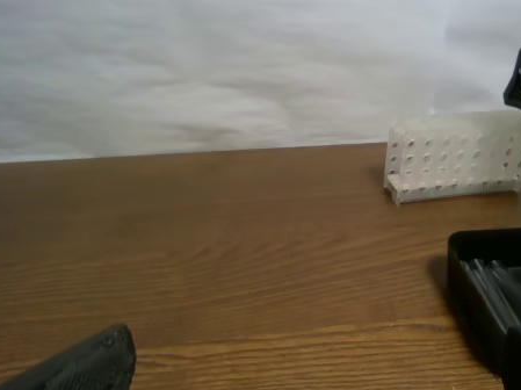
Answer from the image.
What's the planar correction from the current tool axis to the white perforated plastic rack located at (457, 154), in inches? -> You'd move 6.0 in right and 2.9 in down.
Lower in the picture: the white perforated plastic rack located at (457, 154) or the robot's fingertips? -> The robot's fingertips are lower in the picture.
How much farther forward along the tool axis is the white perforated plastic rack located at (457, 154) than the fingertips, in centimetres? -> 38.5 cm forward.
